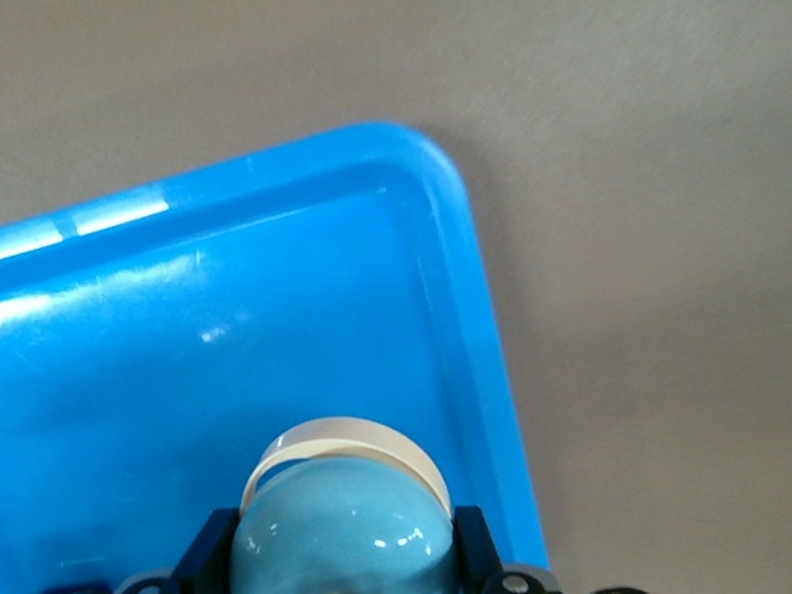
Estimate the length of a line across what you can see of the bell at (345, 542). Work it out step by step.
Actual size ≈ 5.3 cm
Edge pixels: (233, 542), (453, 542)
Size in pixels = 453 − 233 = 220 px
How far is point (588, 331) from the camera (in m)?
0.247
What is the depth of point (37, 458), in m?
0.274
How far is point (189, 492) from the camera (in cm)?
27.4
